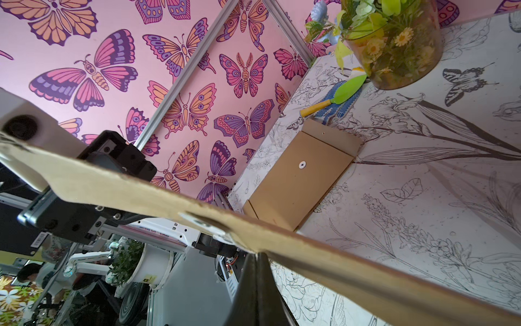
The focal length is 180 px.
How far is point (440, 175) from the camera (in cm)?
31.4
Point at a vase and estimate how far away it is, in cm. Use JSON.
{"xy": [399, 52], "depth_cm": 38.6}
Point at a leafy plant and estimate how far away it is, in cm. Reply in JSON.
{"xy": [125, 264], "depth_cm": 76.3}
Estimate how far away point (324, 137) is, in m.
0.540
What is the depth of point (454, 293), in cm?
6.5
